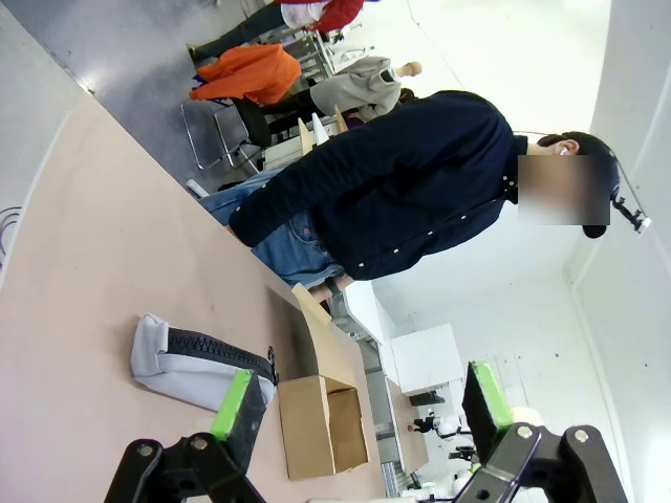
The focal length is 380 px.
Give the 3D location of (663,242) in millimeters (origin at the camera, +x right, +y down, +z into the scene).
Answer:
(1974, -89, 1680)

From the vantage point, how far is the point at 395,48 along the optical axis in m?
2.46

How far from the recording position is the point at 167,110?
197.2 centimetres

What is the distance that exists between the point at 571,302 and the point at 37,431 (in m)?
3.90

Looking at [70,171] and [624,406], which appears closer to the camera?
[70,171]

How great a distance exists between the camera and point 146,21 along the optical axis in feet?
6.10

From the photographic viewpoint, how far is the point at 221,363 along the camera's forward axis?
0.39 meters

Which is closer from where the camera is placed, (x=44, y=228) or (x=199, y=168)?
(x=44, y=228)

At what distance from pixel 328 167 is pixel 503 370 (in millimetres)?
3144

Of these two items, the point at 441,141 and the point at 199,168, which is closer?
the point at 441,141

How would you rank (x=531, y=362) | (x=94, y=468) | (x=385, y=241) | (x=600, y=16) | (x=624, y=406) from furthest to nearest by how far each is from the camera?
(x=531, y=362)
(x=624, y=406)
(x=600, y=16)
(x=385, y=241)
(x=94, y=468)

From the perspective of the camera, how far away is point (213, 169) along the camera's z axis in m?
2.35

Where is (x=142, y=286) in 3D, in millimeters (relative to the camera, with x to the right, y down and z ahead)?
(-233, 35, 414)

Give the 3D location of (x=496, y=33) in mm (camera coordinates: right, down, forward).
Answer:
(1095, -1536, 2120)

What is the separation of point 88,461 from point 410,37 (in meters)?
2.86

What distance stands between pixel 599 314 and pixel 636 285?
0.78 m

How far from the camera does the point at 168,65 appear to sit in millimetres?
2053

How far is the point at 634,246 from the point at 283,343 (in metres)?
2.45

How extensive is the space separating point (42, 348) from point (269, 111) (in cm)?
258.6

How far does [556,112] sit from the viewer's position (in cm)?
252.4

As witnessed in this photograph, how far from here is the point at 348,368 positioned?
2.771 ft

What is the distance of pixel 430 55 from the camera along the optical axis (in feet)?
7.96

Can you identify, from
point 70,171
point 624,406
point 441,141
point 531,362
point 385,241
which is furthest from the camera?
point 531,362
